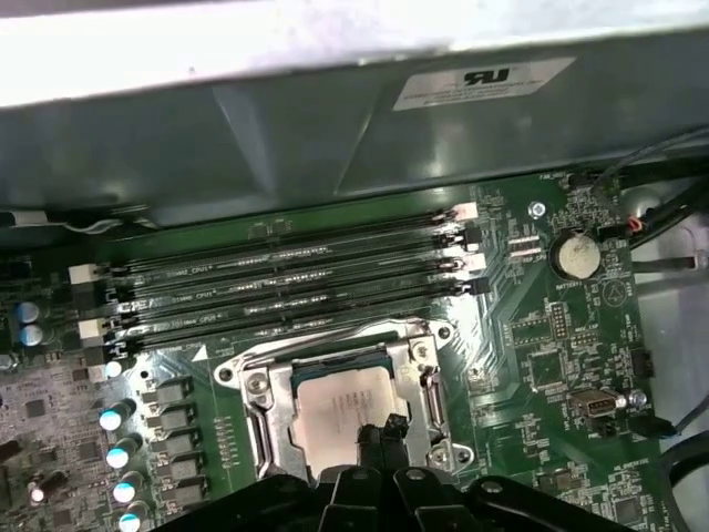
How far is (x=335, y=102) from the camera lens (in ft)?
0.256

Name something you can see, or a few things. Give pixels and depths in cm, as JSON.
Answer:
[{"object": "cpu", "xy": [338, 409], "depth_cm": 18.1}, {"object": "green motherboard", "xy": [532, 355], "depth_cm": 20.0}, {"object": "metal-framed socket", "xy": [253, 402], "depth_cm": 18.1}]

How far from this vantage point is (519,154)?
158mm

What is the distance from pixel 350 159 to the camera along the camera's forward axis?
0.405ft

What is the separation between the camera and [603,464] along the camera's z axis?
0.205 meters

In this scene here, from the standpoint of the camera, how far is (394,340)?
0.187 metres

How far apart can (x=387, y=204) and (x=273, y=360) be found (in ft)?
0.269

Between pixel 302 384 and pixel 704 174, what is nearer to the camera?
pixel 302 384

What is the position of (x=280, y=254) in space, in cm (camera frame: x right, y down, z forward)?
(-3.0, -0.7, 18.4)

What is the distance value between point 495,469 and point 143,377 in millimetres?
159

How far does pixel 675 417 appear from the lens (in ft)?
0.737

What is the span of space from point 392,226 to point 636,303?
124 mm

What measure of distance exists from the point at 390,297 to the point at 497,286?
50 mm

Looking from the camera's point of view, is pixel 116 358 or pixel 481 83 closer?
pixel 481 83

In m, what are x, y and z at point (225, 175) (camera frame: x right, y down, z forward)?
(-0.035, -0.026, 0.120)

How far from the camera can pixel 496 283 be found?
19.8 cm

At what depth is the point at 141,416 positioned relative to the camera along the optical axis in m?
0.179

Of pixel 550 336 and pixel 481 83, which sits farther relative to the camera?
pixel 550 336
